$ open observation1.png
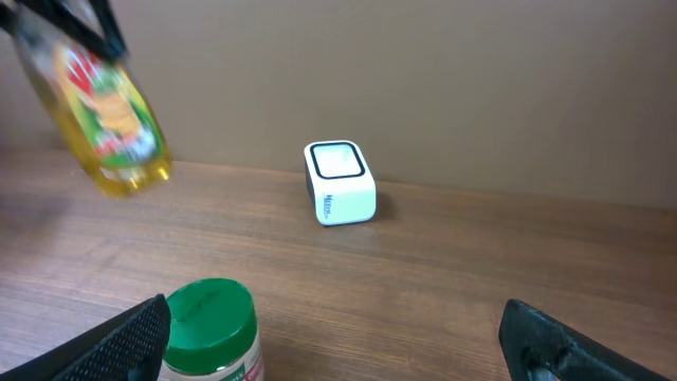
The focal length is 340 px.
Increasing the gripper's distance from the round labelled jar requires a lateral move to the right.
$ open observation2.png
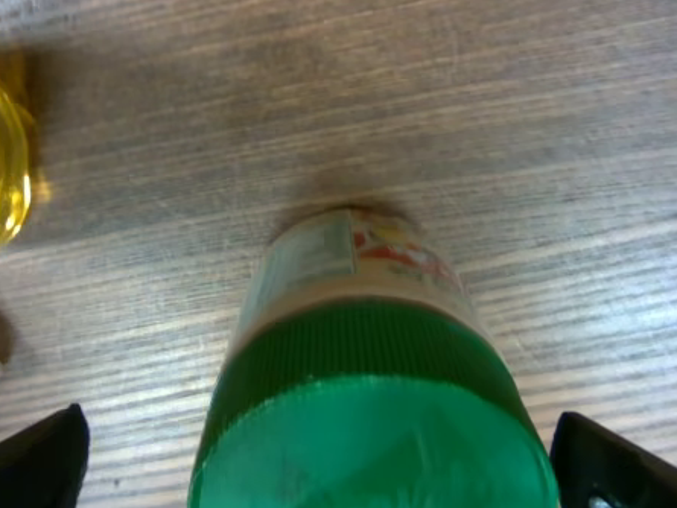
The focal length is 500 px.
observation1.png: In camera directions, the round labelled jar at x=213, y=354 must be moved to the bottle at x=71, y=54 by 98 millimeters to the left, 174 millimeters up and 26 millimeters forward.
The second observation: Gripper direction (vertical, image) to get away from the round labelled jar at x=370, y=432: down.
